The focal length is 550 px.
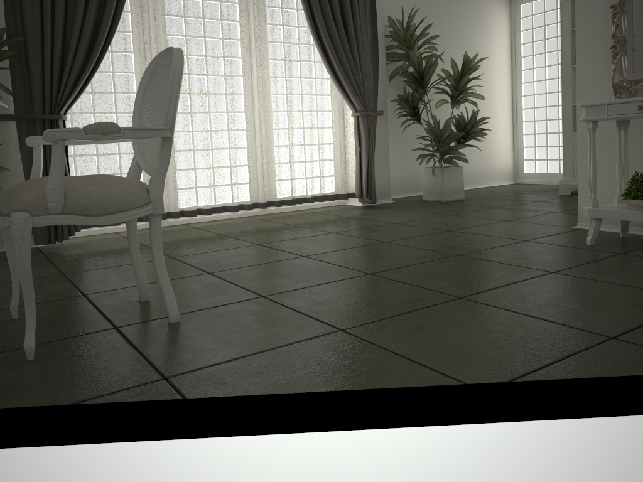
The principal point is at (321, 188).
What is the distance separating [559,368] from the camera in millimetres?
1504

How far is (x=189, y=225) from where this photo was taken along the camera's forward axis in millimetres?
4861

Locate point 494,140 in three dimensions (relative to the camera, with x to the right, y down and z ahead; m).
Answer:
(2.28, -0.63, 7.30)

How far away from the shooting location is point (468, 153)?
277 inches

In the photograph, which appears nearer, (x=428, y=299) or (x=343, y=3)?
(x=428, y=299)

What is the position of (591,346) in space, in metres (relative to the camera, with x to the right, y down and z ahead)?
(0.80, 0.47, 1.65)

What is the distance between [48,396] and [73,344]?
0.43 meters

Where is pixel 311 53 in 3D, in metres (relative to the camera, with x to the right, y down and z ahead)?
(-0.10, -1.30, 5.32)

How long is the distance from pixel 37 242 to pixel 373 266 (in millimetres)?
2510

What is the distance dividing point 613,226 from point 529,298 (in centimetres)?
174

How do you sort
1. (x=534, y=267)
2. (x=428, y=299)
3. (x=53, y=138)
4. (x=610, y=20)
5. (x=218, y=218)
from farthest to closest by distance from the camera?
(x=218, y=218) > (x=610, y=20) > (x=534, y=267) > (x=428, y=299) > (x=53, y=138)

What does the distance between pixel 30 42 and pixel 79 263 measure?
161cm

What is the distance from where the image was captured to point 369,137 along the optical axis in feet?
17.6

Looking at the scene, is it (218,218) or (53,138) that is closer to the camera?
(53,138)

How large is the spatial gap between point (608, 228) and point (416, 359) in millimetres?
2523

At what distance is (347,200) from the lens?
5.95m

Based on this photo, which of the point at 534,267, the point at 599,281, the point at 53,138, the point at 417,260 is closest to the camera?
the point at 53,138

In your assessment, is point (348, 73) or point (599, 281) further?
point (348, 73)

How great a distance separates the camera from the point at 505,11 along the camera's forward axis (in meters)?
7.34

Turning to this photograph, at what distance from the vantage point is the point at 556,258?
9.36ft

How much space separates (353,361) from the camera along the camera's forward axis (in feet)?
5.32

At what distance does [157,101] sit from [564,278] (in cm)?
190

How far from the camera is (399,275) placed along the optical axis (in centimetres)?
266
